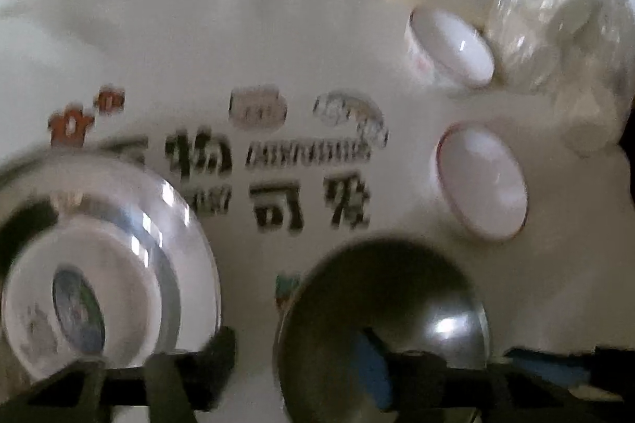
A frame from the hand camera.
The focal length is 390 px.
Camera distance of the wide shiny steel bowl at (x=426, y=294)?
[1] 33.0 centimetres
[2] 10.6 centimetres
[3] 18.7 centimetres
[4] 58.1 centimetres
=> [3]
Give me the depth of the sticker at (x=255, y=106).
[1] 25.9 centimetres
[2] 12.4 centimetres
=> [1]
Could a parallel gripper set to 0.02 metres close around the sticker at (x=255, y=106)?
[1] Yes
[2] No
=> [2]
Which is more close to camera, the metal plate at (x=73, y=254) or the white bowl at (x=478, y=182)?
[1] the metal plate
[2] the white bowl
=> [1]
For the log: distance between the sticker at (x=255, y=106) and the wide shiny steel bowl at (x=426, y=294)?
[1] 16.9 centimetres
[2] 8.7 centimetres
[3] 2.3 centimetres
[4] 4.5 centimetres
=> [1]
